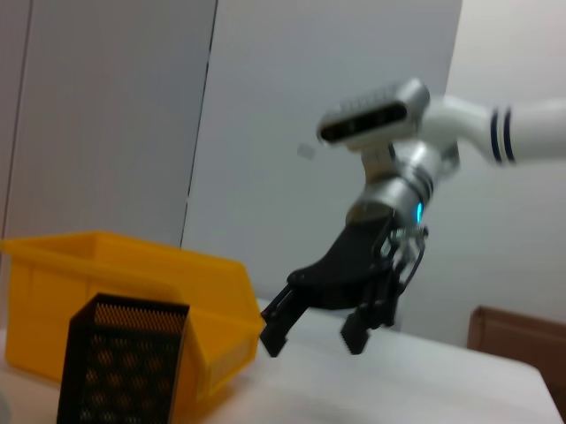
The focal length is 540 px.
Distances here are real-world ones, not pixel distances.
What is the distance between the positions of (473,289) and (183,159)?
2144 mm

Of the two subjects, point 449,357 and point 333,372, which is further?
point 449,357

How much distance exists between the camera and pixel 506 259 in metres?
2.639

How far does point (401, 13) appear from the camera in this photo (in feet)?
2.810

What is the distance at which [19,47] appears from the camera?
551 millimetres

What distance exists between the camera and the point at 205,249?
3.099ft

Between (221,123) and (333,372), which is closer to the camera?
(333,372)

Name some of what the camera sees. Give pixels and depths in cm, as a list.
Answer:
- trash can (133, 274): 44.1 cm

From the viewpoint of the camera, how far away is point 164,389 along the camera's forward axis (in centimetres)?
35.2

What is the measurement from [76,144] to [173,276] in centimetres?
21.6

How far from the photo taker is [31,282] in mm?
480

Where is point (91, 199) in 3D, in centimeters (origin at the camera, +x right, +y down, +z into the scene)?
(-24.0, -2.0, 70.0)

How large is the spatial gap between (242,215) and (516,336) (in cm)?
212.3

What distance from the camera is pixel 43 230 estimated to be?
2.060 feet

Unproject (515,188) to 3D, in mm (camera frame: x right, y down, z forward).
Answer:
(1139, -126, 2600)

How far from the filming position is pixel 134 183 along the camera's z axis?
0.785 meters

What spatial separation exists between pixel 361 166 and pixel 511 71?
1869 millimetres

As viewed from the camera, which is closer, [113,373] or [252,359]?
[113,373]
